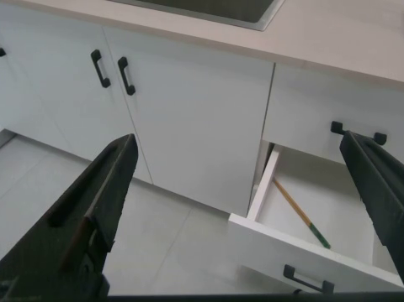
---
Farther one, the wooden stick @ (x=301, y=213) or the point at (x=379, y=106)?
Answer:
The wooden stick @ (x=301, y=213)
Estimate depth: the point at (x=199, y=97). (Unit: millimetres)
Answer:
662 millimeters
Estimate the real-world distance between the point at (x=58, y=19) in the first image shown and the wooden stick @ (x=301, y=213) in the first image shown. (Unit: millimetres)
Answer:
765 millimeters
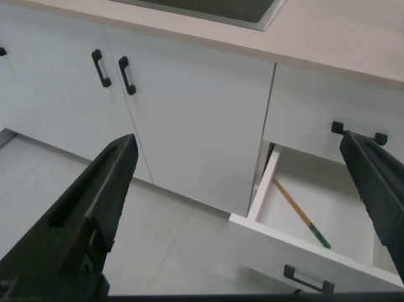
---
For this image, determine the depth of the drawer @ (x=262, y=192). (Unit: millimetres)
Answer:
628 millimeters
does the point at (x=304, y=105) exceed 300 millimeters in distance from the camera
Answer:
Yes
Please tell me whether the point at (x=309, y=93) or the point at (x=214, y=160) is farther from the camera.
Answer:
The point at (x=214, y=160)
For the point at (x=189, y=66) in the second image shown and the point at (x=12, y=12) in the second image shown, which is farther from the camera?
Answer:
The point at (x=12, y=12) in the second image shown
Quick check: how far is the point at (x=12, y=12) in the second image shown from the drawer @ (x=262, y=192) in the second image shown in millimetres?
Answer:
751 millimeters
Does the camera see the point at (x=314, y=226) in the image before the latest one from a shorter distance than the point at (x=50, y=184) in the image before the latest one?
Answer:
Yes
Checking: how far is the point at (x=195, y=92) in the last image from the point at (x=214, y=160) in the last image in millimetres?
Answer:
245 millimeters
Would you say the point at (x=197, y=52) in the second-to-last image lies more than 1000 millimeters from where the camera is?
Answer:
No
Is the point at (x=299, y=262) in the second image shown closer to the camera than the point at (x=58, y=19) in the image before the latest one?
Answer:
Yes
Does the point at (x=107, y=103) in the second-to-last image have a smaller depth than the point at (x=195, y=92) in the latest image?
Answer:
No
